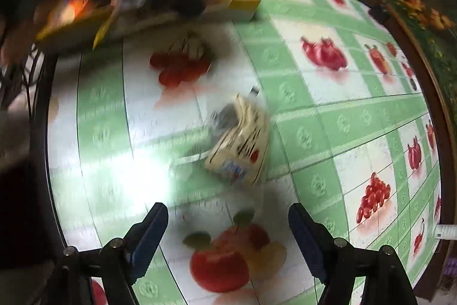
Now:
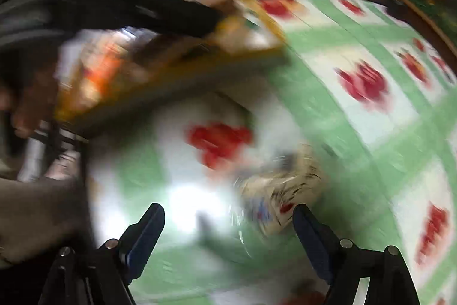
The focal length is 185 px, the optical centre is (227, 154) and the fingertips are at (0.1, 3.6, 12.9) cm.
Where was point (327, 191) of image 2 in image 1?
[273, 127]
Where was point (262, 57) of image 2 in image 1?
[236, 10]
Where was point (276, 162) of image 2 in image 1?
[228, 95]
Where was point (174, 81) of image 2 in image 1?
[151, 13]
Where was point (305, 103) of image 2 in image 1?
[265, 55]
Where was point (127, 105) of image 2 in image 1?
[102, 30]
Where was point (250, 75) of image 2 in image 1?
[221, 21]
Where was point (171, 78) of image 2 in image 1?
[150, 10]
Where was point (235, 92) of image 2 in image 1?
[204, 31]
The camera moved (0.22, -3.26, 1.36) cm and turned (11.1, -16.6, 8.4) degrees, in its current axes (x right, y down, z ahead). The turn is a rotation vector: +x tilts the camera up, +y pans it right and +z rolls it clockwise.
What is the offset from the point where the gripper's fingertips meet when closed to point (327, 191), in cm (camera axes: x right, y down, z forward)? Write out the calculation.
Same point in image 1: (273, 127)
Lens distortion: too large to triangulate
Depth by eye: about 13.4 cm
Right of the camera: about 8.2 cm
Down from the camera: about 3.0 cm
From the fingertips = (right, down, depth) - fingertips = (8.2, 3.0, 13.4) - (0.1, 3.6, 12.9) = (8.1, -0.6, 0.5) cm
Would closing now pinch that exact spot? no
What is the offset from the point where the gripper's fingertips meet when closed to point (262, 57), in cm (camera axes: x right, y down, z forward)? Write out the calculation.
Same point in image 1: (236, 10)
Lens distortion: too large to triangulate
Depth by eye: about 16.7 cm
Right of the camera: about 3.5 cm
Down from the camera: about -9.9 cm
From the fingertips = (right, down, depth) - fingertips = (3.5, -9.9, 16.7) - (0.1, 3.6, 12.9) = (3.4, -13.5, 3.8) cm
Would closing now pinch that exact spot? no
